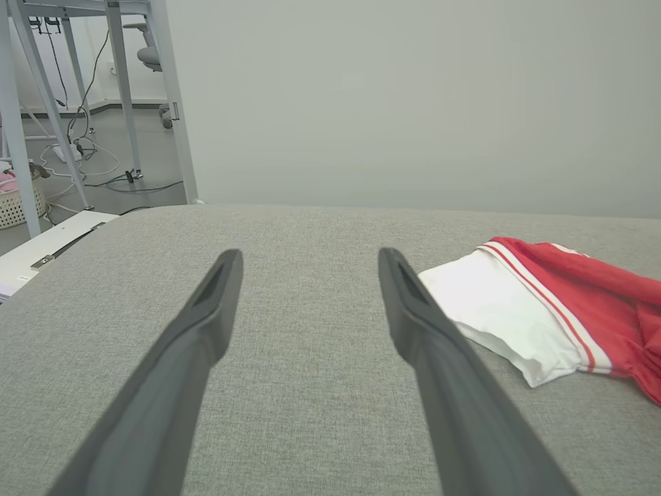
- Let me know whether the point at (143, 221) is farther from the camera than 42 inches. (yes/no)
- No.
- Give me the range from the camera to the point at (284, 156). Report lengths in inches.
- 27.3 inches.
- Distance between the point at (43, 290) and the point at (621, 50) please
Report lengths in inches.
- 34.8 inches.
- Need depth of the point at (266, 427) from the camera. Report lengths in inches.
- 8.4 inches.
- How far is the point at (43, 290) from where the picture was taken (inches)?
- 12.6 inches.
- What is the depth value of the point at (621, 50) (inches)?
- 22.1 inches.
